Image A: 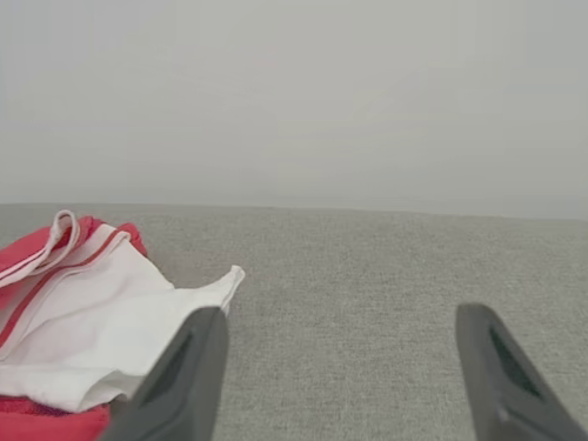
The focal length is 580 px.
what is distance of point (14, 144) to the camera 0.541 m
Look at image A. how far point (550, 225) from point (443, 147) 0.160 m
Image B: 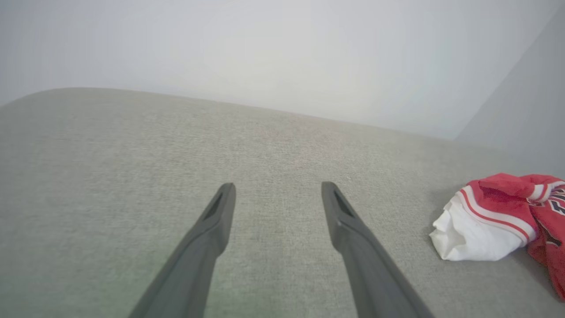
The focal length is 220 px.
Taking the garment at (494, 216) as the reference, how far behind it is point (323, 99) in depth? 0.291 m
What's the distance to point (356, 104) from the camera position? 0.524 m
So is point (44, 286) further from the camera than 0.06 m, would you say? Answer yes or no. Yes
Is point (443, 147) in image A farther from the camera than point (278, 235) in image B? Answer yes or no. Yes
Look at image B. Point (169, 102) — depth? 0.321 m
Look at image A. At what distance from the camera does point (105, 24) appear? 0.486 m
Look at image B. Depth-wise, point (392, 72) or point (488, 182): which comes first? Point (488, 182)
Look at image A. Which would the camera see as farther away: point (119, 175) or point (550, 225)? Point (119, 175)
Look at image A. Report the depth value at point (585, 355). 0.269 m
